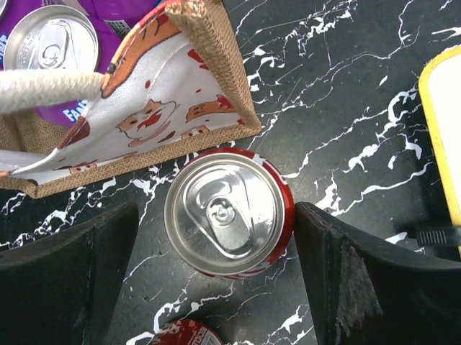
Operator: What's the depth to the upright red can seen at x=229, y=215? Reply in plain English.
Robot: The estimated depth of the upright red can seen at x=229, y=215 from the camera is 12.4 centimeters.
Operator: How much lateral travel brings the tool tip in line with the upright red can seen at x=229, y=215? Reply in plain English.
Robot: The horizontal offset in the image from the tool tip to the upright red can seen at x=229, y=215 is 0.7 centimeters right.
